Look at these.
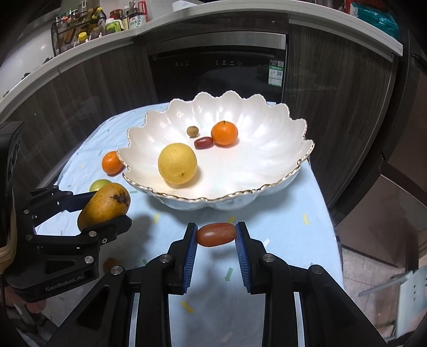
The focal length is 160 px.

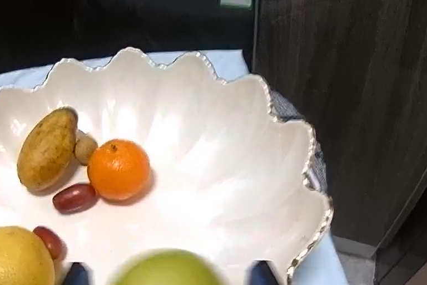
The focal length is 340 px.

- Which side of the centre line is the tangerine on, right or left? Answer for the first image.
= left
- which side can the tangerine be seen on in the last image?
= left
